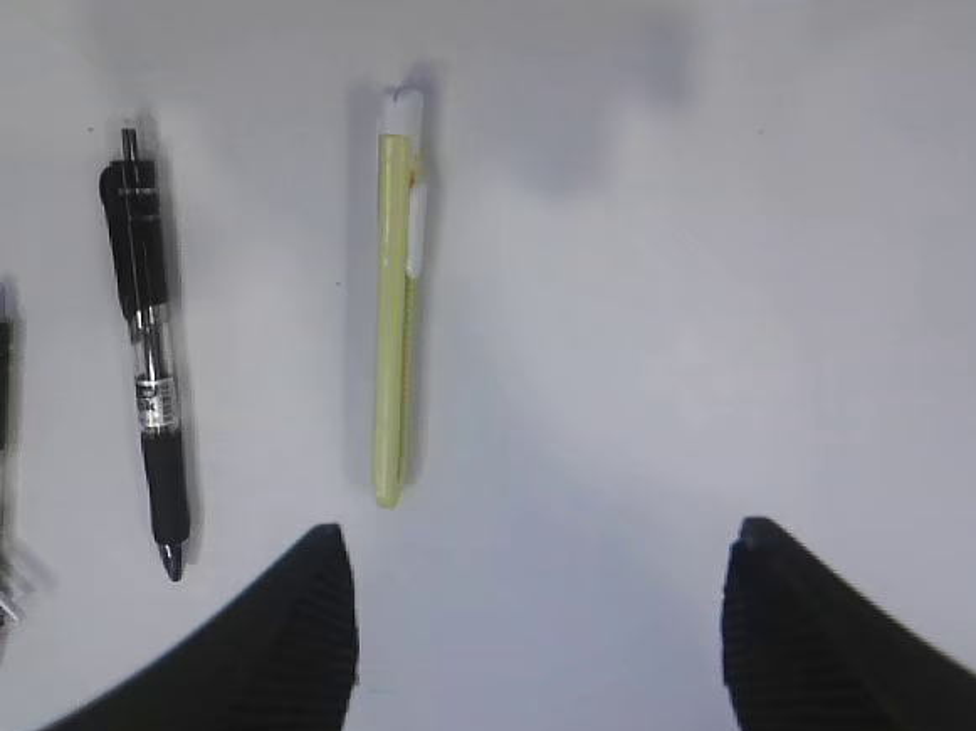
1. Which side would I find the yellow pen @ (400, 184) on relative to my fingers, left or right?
left
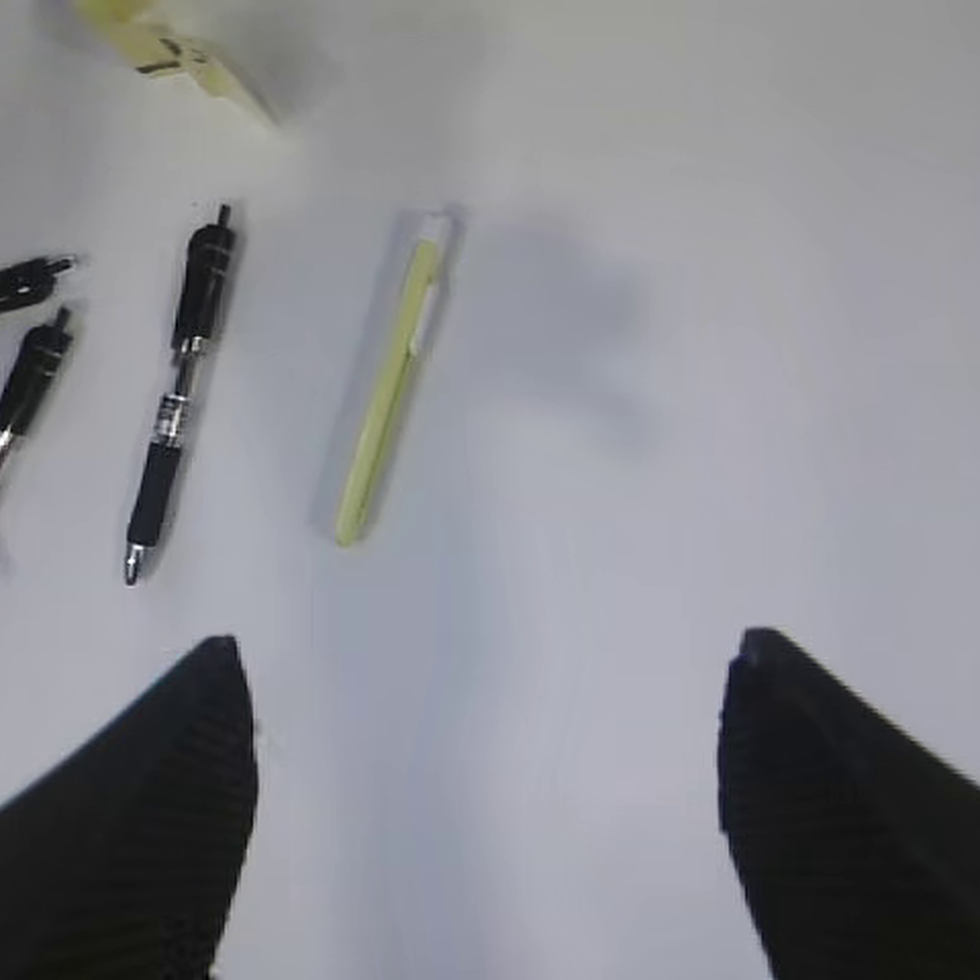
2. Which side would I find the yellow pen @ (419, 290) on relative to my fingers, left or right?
left
